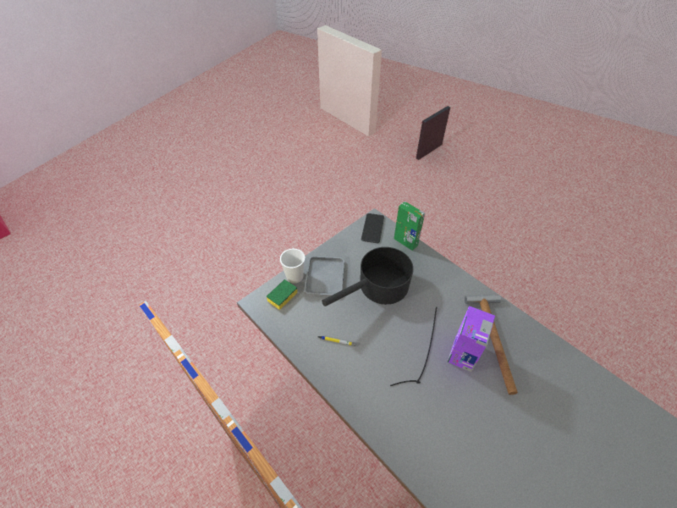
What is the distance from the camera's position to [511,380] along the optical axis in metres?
1.136

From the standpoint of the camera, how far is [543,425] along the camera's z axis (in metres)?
1.083

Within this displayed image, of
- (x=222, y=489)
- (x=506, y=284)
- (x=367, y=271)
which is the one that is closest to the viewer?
(x=367, y=271)

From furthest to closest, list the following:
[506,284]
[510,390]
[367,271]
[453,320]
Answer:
1. [506,284]
2. [367,271]
3. [453,320]
4. [510,390]

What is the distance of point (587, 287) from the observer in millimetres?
2524

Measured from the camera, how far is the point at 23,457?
1903 mm

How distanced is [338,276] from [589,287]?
75.56 inches

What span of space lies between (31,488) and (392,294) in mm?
1870

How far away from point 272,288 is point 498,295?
74.1 cm

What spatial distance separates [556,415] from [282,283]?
0.880 meters

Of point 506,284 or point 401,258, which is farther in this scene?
point 506,284

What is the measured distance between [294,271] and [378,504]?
1.176m

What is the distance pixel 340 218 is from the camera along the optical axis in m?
2.921

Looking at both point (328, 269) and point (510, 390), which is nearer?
point (510, 390)

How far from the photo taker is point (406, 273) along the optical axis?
138.1 centimetres

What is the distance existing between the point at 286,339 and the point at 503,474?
0.678m

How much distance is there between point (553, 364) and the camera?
1.194 metres

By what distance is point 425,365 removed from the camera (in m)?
1.189

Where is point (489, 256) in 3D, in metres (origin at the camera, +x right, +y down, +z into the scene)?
(0.995, 0.014, 2.689)

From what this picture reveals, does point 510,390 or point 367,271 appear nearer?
point 510,390

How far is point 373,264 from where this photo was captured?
1417 mm

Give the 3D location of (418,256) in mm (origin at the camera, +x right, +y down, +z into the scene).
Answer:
(287, 8, 1462)

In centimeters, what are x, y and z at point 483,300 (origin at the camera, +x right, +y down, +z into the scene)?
(46.5, 15.1, 130.8)
